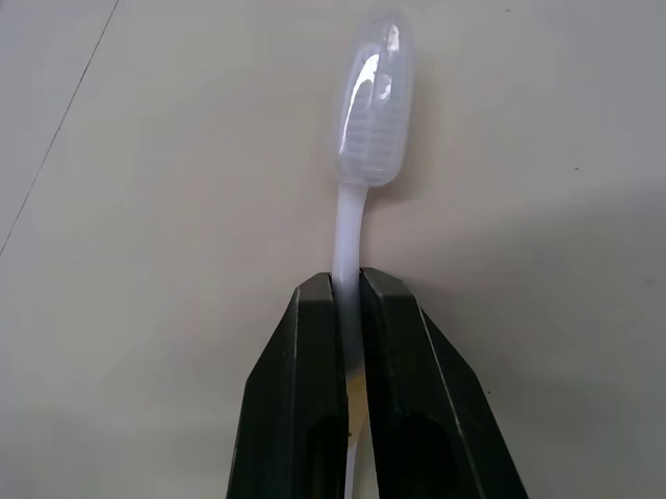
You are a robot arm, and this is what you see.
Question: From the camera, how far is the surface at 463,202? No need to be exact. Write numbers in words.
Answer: Ninety-three millimetres.

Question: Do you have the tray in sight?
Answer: No.

